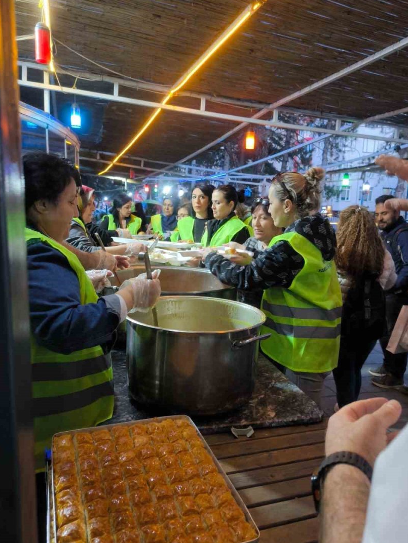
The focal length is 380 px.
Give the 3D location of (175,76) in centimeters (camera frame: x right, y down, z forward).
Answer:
(-42, -284, 571)

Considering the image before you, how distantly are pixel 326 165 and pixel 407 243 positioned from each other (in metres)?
7.73

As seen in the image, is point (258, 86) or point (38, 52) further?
point (258, 86)

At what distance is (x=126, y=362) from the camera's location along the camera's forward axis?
1817mm

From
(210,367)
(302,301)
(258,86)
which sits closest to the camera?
(210,367)

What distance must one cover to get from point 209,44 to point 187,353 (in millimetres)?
4425

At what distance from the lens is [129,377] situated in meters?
1.53

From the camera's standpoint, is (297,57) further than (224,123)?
No

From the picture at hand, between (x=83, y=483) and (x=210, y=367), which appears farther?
(x=210, y=367)

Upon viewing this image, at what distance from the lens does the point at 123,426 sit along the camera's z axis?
1.24 metres

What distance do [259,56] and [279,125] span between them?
6.43 feet

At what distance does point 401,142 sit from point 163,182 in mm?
15094

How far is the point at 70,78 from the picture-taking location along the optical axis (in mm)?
6031

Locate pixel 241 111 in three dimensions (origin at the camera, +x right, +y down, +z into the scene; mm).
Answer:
(714, -3040, 7373)

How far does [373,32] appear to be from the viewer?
13.5 ft

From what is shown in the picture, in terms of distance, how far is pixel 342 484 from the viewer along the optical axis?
2.01 feet

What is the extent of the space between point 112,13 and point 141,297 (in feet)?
12.2

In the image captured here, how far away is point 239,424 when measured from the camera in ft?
4.70

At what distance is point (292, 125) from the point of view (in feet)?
21.9

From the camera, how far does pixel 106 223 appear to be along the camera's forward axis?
718cm

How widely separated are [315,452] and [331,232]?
4.62 feet

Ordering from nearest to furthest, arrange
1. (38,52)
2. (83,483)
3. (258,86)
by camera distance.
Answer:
1. (83,483)
2. (38,52)
3. (258,86)

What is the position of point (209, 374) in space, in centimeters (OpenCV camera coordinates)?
(2, 37, 136)
